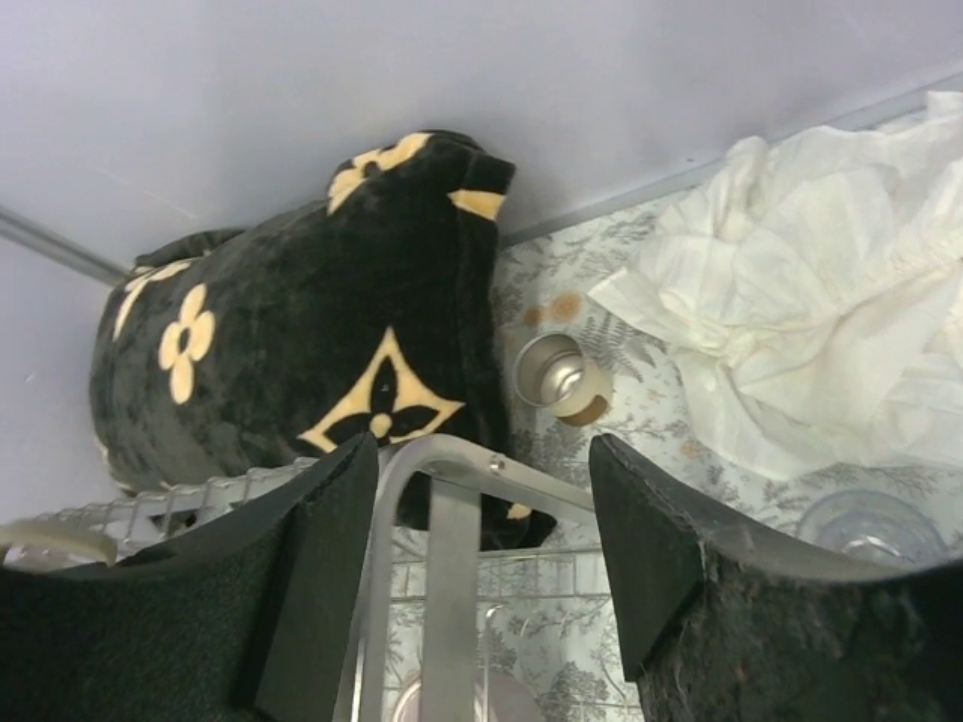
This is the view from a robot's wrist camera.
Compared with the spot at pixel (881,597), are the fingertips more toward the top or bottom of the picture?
top
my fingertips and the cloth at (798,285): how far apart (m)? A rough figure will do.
0.41
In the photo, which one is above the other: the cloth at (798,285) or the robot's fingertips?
the cloth at (798,285)
